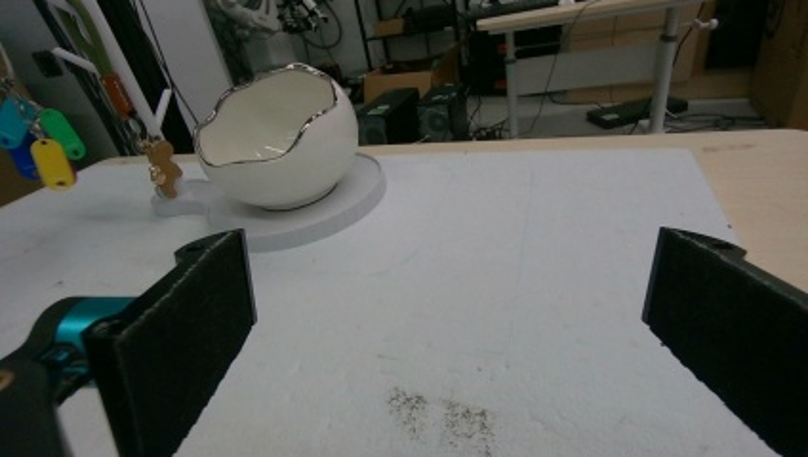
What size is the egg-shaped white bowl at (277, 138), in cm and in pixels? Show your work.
True size: about 12.7 cm
Edge pixels: (209, 176), (352, 105)
Size in pixels = sqrt((352 - 209)^2 + (176 - 105)^2) = 160 px
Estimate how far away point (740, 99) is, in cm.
199.5
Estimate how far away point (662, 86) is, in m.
1.605
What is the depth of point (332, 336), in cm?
23.6
